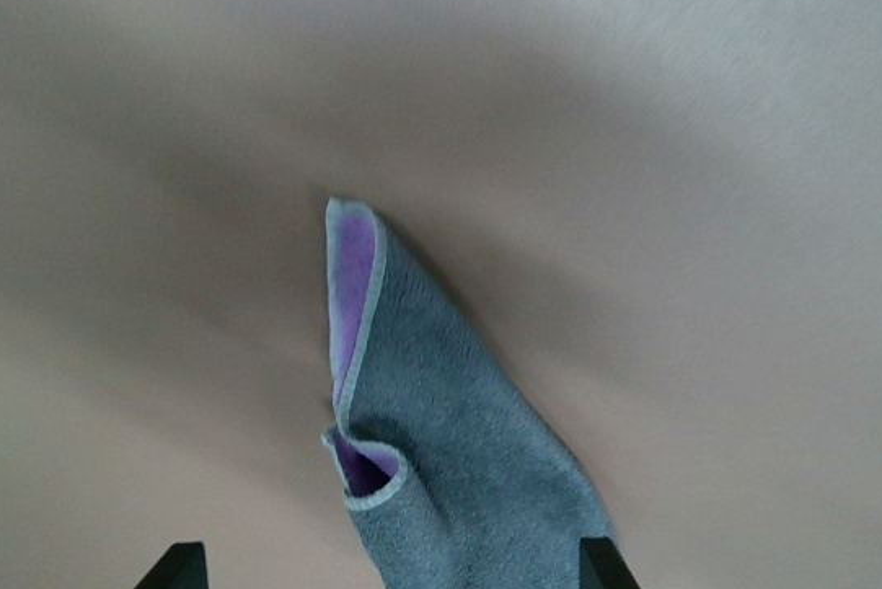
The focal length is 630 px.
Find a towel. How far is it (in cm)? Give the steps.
Pixel: (471, 503)
Edge pixels: (336, 465), (516, 388)
Apparent size = sqrt((516 - 336)^2 + (465 - 388)^2) = 196 px
Actual size ≈ 8.5 cm
Distance from the camera = focal length * actual size / apparent size = 630 * 8.5 / 196 = 27.3 cm
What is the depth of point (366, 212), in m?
0.24
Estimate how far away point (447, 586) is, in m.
0.28
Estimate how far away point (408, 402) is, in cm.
27.8
